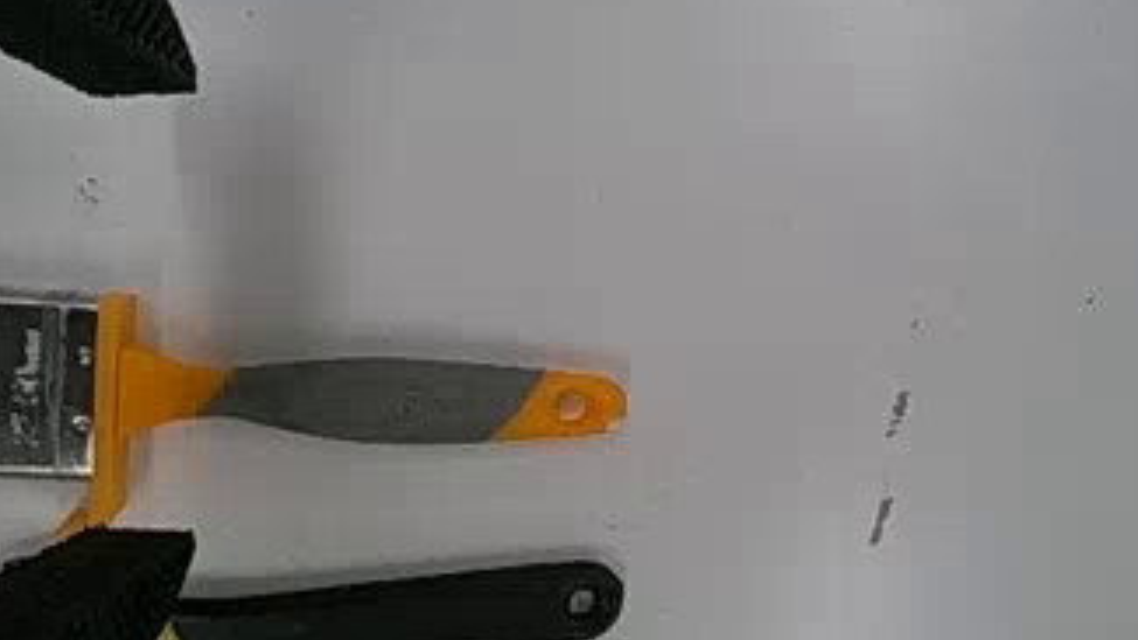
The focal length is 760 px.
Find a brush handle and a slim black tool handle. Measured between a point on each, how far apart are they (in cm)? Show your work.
Brush handle: at (365, 400), depth ≈ 20.5 cm
Slim black tool handle: at (544, 603), depth ≈ 22.5 cm
Difference in the image plane ≈ 8.0 cm
Depth difference = 22.5 - 20.5 = 2.0 cm
Total distance = √(difference in the image plane² + depth difference²) = √(8.0² + 2.0²) = 8.2 cm
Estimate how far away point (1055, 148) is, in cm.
24.6
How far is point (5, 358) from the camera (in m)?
0.187
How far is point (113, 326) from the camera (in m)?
0.191
